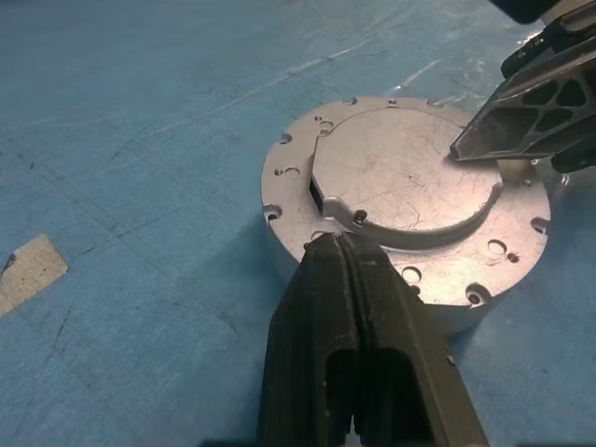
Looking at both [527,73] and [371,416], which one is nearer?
[371,416]

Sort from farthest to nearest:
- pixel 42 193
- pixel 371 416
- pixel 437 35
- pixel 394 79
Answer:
pixel 437 35 → pixel 394 79 → pixel 42 193 → pixel 371 416

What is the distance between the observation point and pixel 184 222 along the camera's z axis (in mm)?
154

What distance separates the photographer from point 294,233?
4.37 inches

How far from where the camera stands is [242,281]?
13.6cm

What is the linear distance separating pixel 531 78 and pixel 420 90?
0.139 m

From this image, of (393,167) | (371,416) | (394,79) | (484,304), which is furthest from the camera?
(394,79)

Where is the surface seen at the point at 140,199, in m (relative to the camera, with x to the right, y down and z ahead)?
(-0.071, -0.011, 0.162)

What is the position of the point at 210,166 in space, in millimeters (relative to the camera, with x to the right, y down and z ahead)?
(-44, -28, 180)

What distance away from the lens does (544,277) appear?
0.491 feet

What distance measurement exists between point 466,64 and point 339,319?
278 millimetres

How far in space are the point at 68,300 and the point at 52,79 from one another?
175mm

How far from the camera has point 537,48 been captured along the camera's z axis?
0.149 meters

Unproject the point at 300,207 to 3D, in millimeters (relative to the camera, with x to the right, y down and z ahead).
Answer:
(0, -5, 117)

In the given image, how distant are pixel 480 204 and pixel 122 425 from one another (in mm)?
124

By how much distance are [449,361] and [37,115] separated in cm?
24.1

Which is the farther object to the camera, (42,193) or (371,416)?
(42,193)

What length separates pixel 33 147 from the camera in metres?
0.186

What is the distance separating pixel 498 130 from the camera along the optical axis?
0.117m

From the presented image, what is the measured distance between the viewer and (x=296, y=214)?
115 millimetres

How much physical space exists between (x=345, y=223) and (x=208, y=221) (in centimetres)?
6.8

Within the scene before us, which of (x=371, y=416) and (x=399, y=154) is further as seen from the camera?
(x=399, y=154)

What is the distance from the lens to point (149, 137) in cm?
19.3
